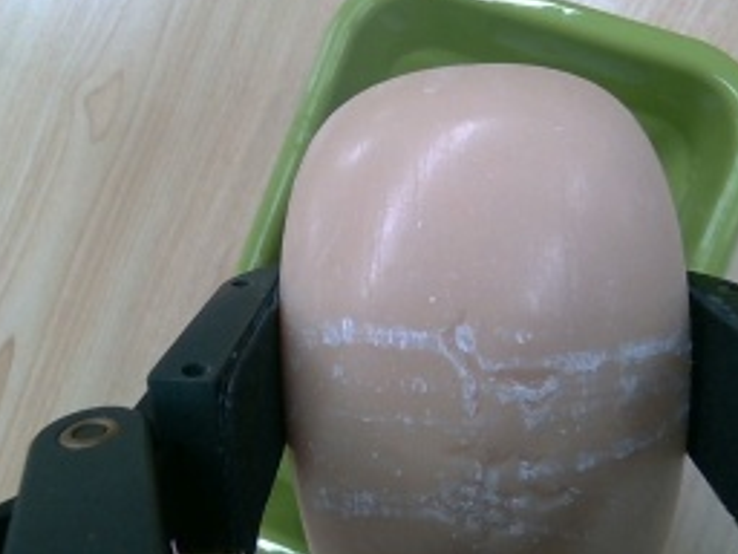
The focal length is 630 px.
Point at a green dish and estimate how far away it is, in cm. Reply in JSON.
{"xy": [430, 15], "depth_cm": 13.9}
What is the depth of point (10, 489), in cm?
18.6
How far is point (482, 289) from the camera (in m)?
0.068
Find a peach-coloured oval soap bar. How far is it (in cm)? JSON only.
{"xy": [485, 275], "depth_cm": 6.8}
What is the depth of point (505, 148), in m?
0.070
